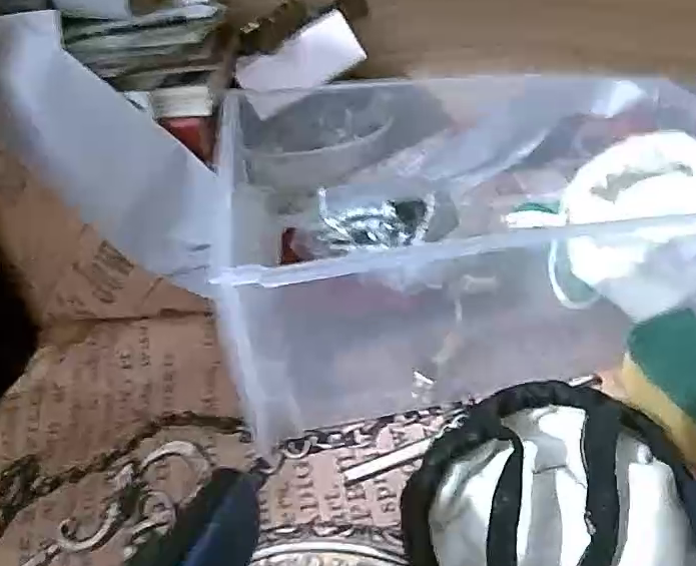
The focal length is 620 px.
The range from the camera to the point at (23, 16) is 25.8cm.
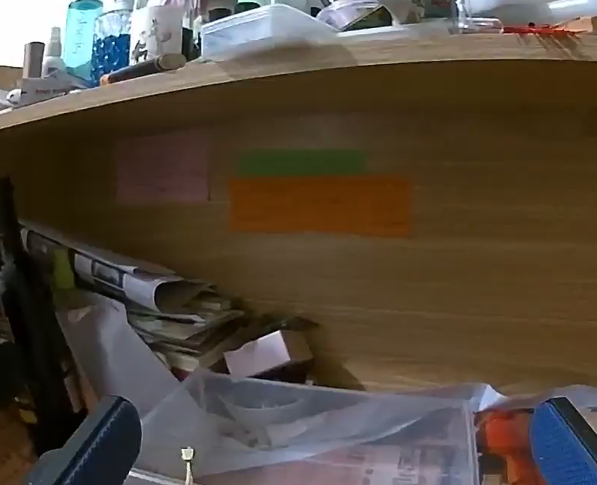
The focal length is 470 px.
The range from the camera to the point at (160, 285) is 42.2cm.
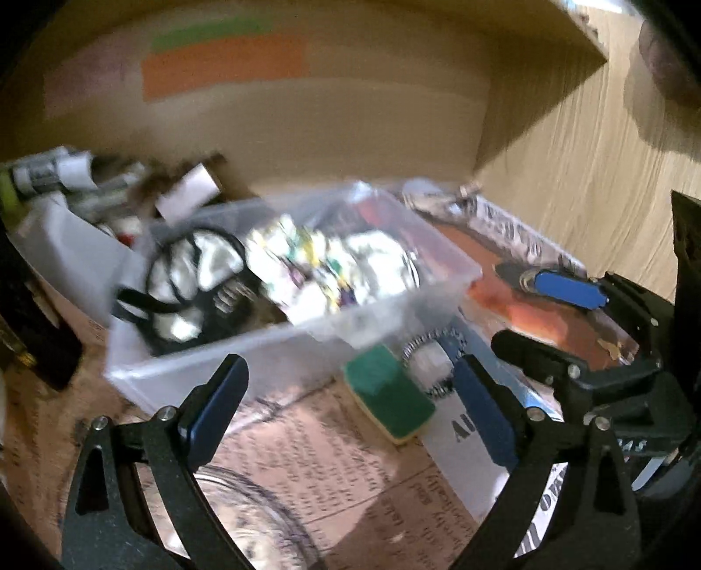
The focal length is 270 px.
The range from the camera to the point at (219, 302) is 13.8cm.
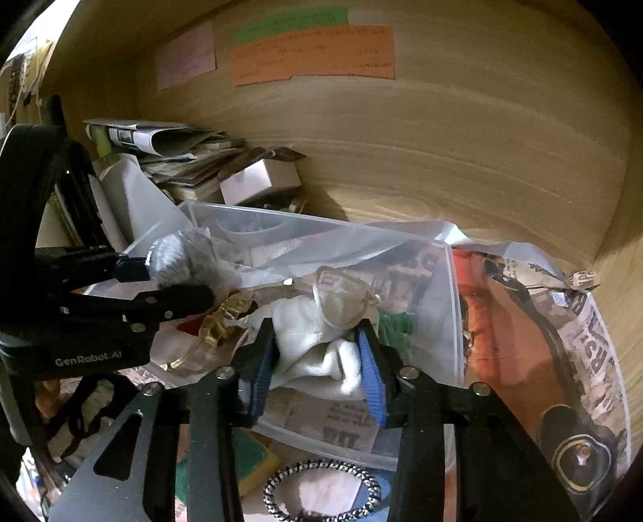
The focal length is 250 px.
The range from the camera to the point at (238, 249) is 24.6cm.
